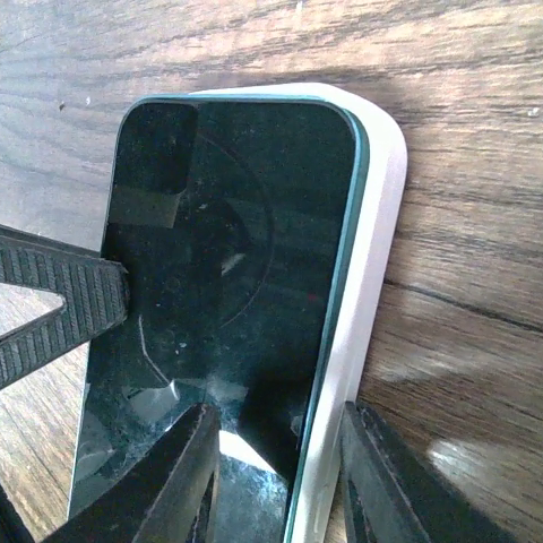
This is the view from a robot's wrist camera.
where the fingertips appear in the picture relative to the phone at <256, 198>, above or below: below
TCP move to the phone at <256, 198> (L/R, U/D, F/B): 0.5 centimeters left, then 4.5 centimeters up, then 2.1 centimeters forward
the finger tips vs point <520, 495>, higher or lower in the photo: higher
